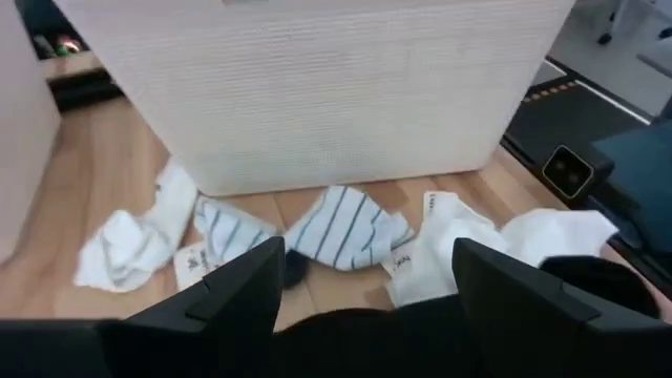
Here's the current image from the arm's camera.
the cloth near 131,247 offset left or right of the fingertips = left: 208 millimeters
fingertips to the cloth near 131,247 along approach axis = 187 millimeters
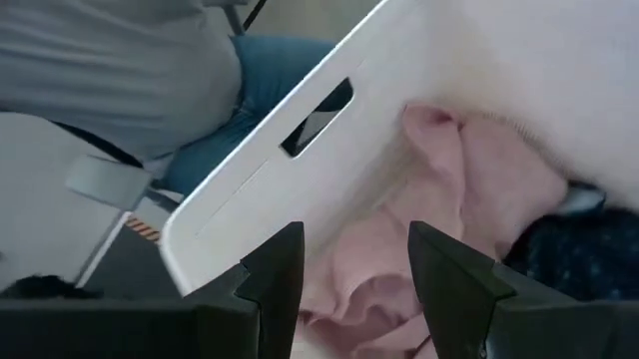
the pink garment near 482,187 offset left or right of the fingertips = right: 127 millimeters
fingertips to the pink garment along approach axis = 165 millimeters
